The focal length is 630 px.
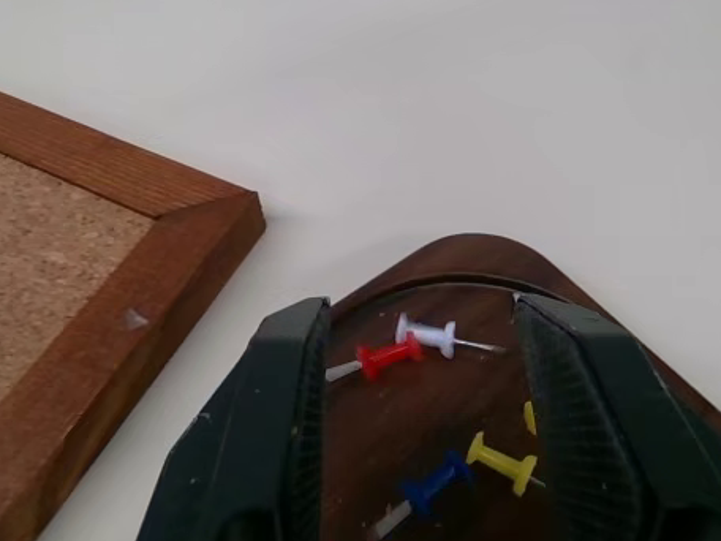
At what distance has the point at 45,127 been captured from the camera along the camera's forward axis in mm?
186

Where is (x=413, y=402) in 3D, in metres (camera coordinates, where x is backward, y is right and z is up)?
(-0.140, 0.012, -0.030)

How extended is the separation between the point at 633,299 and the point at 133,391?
0.402 ft

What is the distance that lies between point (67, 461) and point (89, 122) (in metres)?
0.11

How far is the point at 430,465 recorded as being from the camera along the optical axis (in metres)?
0.13

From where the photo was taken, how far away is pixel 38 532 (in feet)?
0.43

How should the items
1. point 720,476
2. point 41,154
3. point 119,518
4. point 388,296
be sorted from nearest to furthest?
1. point 720,476
2. point 119,518
3. point 388,296
4. point 41,154

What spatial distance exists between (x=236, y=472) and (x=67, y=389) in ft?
0.30

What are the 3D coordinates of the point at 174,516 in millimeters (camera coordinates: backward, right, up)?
(-59, -18, -24)

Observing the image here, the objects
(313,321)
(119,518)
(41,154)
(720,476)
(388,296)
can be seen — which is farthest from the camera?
(41,154)

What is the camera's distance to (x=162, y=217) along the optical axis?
0.16m

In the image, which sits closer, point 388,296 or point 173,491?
point 173,491

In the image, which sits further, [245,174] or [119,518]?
[245,174]

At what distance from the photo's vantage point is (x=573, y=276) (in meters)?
0.16

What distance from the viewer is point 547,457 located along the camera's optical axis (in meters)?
0.09

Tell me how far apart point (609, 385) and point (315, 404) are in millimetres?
34

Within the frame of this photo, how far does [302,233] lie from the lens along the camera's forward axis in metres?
0.17

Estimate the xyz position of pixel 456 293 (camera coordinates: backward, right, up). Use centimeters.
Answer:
(-15.3, 2.3, -0.6)

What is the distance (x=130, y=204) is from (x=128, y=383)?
0.05 m

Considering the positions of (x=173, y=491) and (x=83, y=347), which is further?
(x=83, y=347)

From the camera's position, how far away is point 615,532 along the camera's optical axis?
0.210 feet

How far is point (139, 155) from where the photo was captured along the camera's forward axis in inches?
6.97

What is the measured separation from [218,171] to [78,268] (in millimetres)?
49
